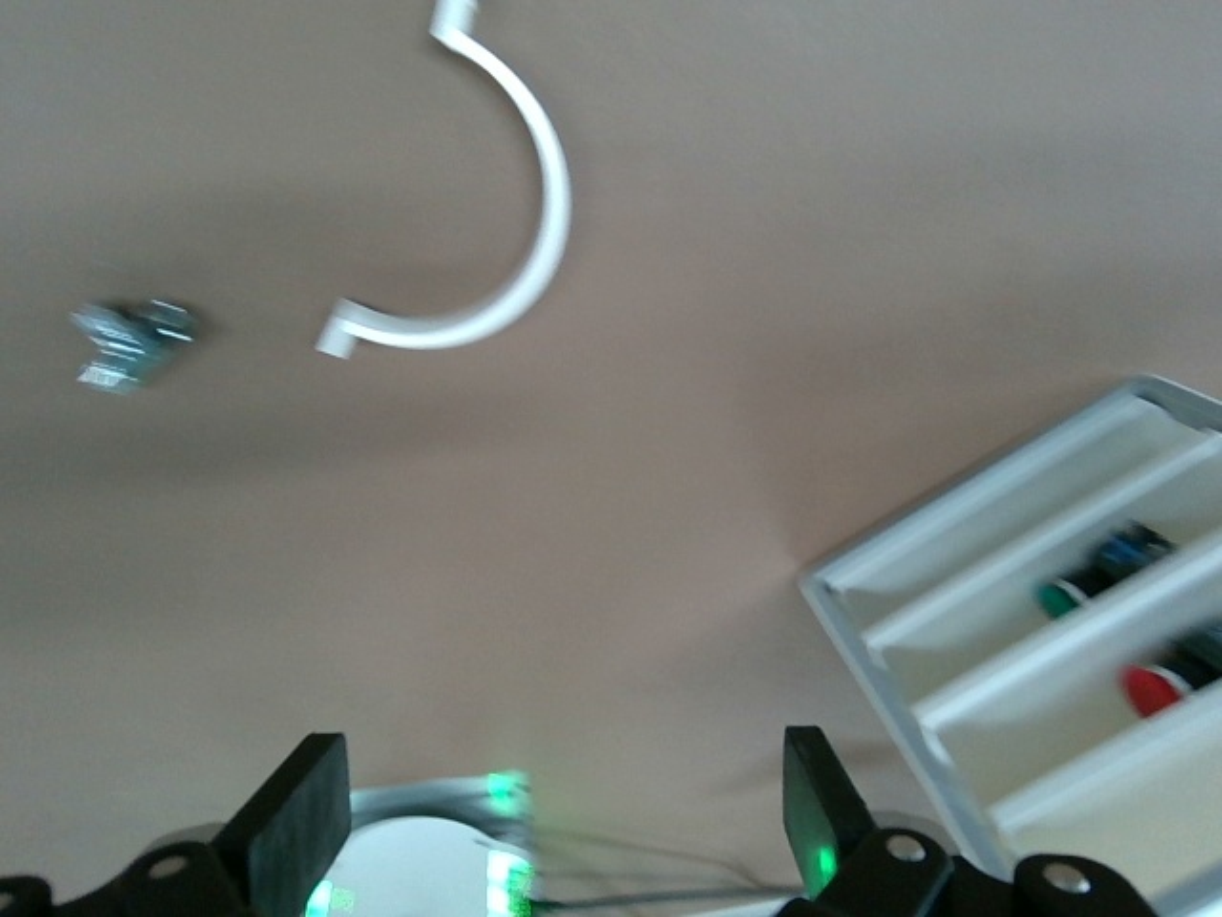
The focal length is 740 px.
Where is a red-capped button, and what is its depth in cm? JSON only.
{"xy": [1159, 681], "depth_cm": 40.4}
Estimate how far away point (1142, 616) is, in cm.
39.5
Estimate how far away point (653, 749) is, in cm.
62.7
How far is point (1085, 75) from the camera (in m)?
0.412
